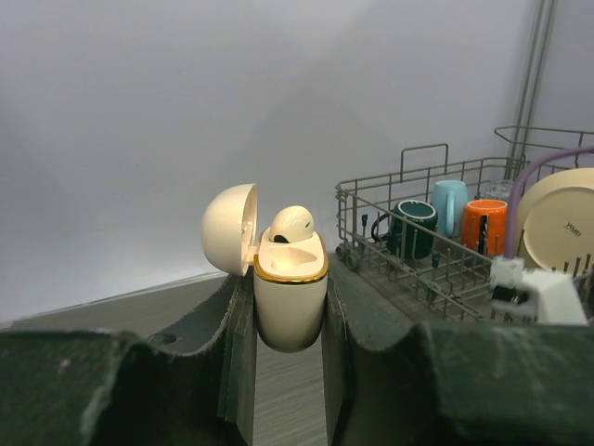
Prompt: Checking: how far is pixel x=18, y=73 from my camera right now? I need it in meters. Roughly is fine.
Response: I'd estimate 0.54 m.

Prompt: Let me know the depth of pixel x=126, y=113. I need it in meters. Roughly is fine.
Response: Its depth is about 0.60 m.

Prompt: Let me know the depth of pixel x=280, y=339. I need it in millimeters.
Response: Close to 108 mm.

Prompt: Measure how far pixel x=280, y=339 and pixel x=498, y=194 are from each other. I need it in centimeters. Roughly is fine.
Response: The distance is about 77 cm.

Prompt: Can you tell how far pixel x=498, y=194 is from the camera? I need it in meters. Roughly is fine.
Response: Its depth is about 0.75 m.

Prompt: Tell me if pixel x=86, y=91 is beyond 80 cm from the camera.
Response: no

